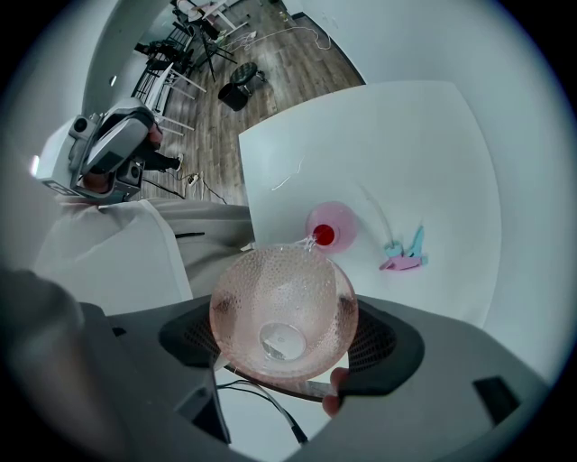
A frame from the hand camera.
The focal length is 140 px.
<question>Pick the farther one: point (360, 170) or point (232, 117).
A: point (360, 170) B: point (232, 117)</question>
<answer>B: point (232, 117)</answer>
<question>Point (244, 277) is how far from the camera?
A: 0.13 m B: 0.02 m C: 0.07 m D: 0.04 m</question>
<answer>C: 0.07 m</answer>
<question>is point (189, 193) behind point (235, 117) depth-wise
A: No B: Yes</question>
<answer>B: Yes</answer>
